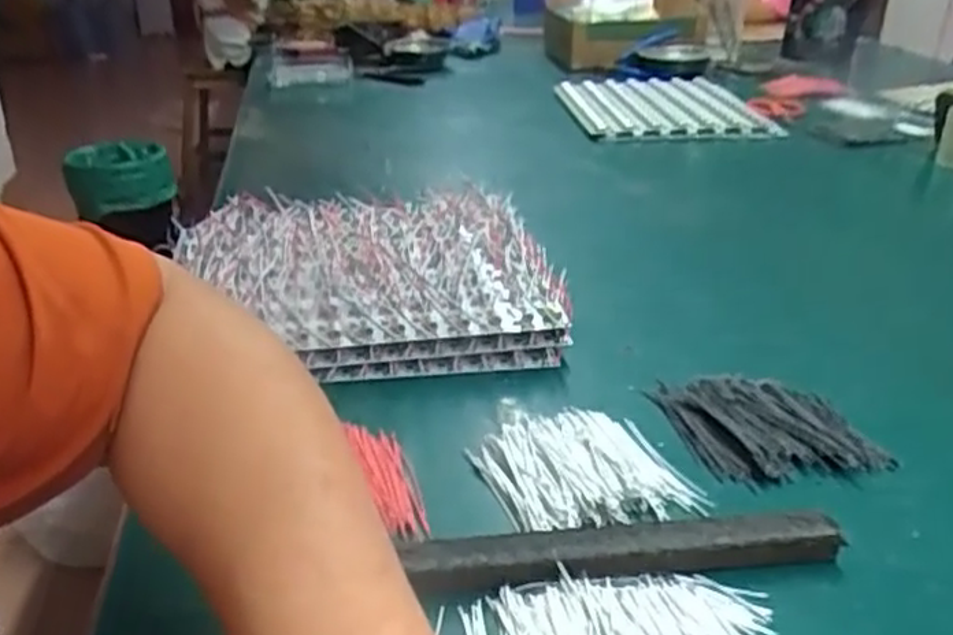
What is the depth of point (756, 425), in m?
0.519
